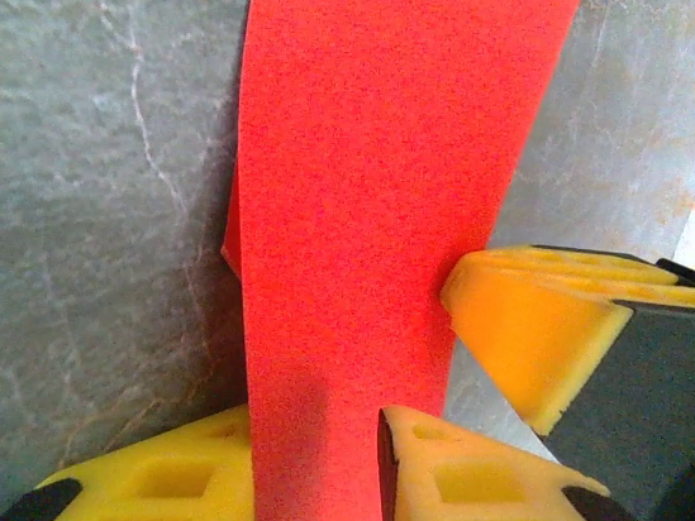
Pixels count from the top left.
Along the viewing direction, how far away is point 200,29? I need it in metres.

0.061

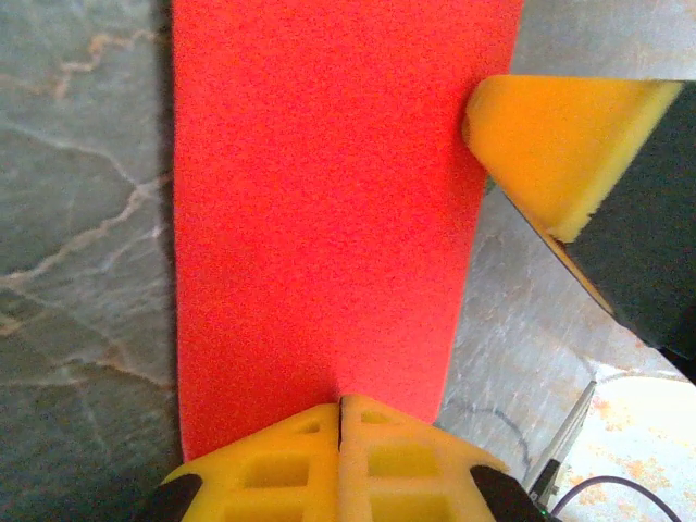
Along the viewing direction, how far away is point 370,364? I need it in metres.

0.103

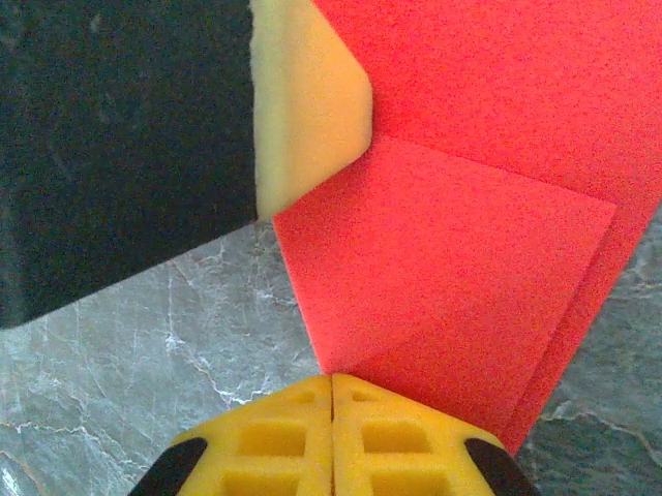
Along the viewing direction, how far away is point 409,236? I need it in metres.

0.082

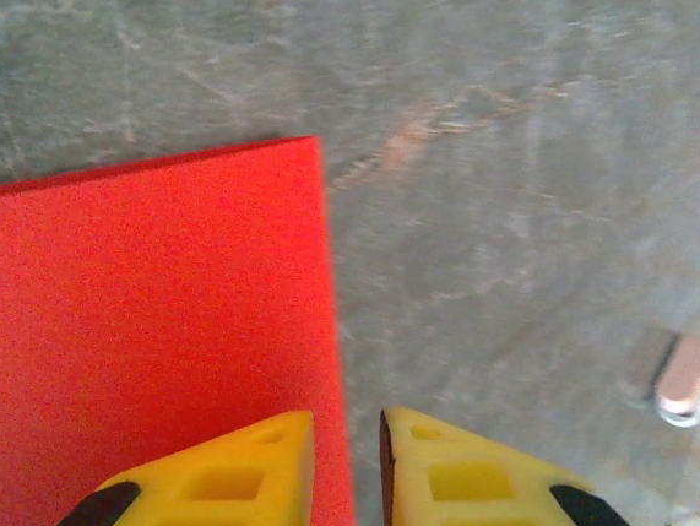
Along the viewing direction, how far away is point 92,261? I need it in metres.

0.068

